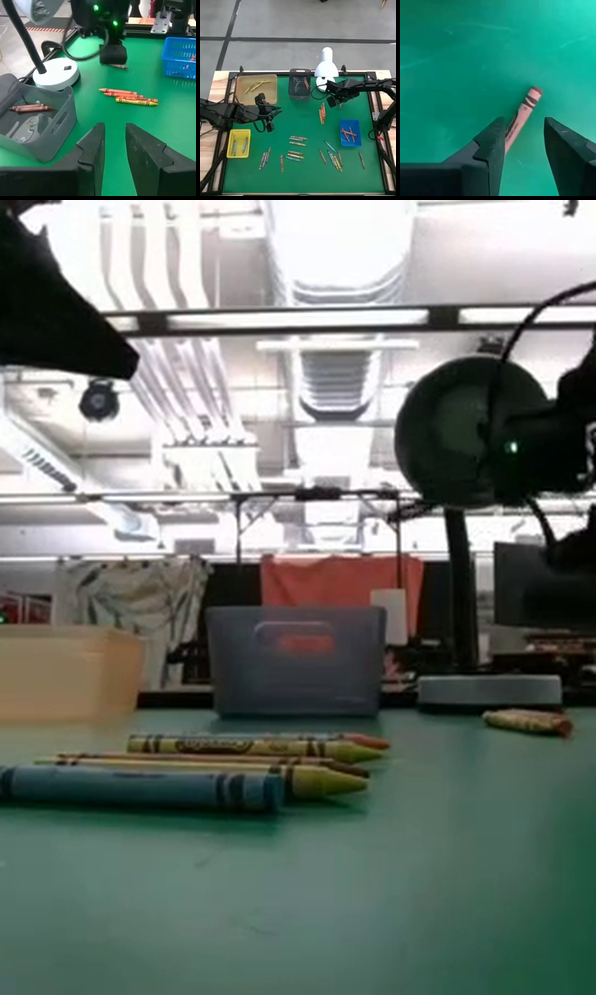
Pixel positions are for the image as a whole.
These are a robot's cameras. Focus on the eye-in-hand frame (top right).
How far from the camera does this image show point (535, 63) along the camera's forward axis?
11.9 cm

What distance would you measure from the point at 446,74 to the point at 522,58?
1.99 inches

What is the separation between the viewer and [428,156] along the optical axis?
0.12m

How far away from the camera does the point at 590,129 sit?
13.1 cm

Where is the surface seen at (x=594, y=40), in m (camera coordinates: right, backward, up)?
(0.069, -0.121, 0.041)

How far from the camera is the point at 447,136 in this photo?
120 millimetres

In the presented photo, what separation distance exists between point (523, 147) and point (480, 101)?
4.5 centimetres

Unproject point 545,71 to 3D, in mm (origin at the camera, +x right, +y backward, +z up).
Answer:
(33, -120, 19)

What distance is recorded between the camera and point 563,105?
125 millimetres

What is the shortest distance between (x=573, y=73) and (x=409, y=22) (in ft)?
0.36

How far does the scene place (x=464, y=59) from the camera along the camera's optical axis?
11.4 centimetres

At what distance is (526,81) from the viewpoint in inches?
4.72

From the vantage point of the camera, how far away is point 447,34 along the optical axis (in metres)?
0.11

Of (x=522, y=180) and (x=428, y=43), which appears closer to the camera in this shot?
(x=428, y=43)

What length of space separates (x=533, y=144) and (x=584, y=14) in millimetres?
99

